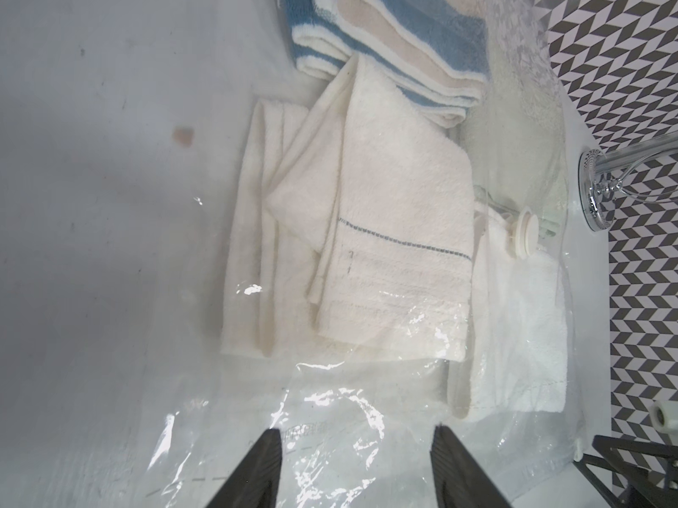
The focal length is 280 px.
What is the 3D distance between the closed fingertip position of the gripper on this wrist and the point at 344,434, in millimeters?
115

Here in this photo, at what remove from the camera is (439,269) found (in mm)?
206

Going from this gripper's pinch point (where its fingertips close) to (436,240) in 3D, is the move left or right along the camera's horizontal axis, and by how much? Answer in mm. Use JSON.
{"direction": "right", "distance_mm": 72}

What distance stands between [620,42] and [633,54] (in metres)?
0.035

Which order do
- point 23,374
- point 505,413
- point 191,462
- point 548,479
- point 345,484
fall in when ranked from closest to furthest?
point 23,374, point 191,462, point 345,484, point 505,413, point 548,479

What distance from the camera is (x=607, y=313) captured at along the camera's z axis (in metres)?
0.610

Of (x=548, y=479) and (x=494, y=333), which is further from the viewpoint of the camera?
(x=548, y=479)

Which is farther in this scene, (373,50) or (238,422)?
(373,50)

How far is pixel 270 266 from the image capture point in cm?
16.3

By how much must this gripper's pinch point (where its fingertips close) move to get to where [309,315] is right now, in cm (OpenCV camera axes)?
(-1.5, -1.9, 7.4)

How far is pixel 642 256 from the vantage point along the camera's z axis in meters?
0.610

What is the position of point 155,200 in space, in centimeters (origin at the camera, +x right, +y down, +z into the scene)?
(-9.2, -2.5, 14.1)

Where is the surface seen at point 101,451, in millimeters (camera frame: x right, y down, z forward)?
(-104, 81, 118)

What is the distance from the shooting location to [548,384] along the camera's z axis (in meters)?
0.302

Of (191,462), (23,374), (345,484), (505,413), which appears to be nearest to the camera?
(23,374)

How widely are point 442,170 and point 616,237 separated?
0.694 meters

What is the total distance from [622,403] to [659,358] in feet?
0.345

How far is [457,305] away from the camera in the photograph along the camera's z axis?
21.3 cm

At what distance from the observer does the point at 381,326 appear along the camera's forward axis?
181 millimetres

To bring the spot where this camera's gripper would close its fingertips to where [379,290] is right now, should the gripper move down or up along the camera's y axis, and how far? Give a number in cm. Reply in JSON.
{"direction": "up", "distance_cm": 3.2}

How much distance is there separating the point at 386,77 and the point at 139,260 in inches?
7.41

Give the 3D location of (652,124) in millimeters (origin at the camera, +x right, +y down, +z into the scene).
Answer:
(631, -246, 597)

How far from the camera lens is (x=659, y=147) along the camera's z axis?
2.031ft

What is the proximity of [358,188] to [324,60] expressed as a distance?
0.086 meters

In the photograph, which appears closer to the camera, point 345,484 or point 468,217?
point 345,484

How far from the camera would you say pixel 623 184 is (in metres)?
0.669

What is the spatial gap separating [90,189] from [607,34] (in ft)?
2.286
